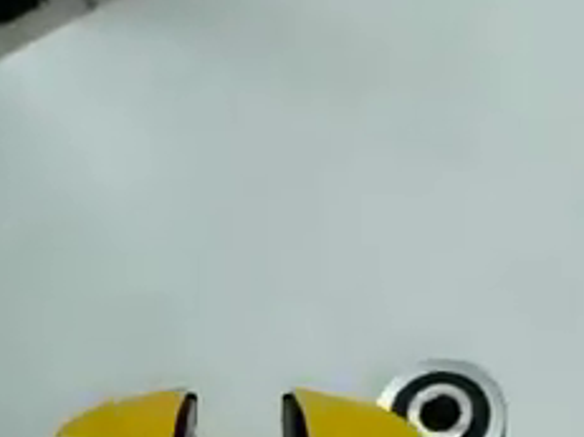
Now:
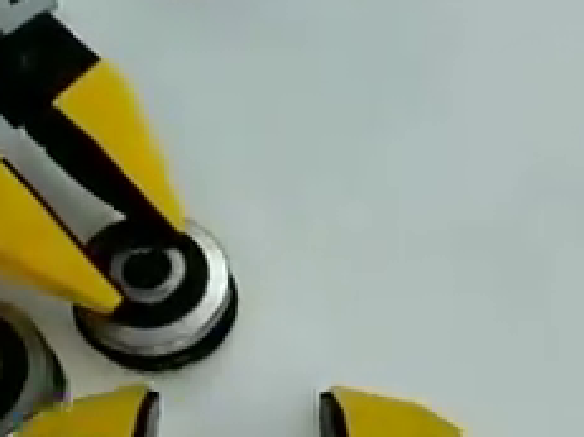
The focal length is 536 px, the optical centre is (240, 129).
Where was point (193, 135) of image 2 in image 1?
[398, 271]
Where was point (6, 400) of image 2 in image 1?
out of view
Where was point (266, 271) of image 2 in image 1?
[507, 377]
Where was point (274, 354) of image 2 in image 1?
out of view
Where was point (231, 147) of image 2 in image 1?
[436, 275]
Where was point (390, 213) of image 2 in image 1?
[582, 296]
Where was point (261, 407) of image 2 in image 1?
out of view
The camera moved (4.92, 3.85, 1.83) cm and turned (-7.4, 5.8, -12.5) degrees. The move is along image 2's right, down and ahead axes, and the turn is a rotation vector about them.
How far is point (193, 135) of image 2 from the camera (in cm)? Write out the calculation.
In image 1: (398, 271)
Lens distortion: too large to triangulate
Depth by eye ≈ 19.8 cm
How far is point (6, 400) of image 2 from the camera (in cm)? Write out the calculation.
In image 1: out of view, so can't triangulate
Depth by eye ≈ 10.4 cm
